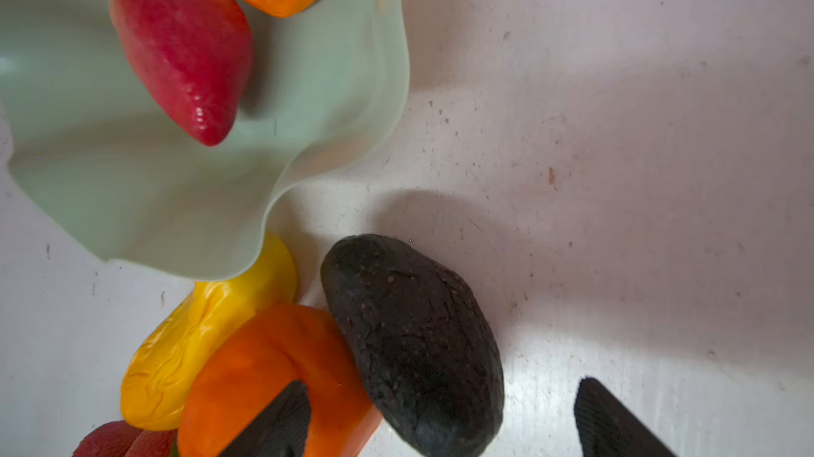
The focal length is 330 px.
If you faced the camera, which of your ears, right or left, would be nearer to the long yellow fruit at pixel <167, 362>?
right

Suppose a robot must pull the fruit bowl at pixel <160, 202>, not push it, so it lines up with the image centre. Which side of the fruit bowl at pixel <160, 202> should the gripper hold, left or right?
right

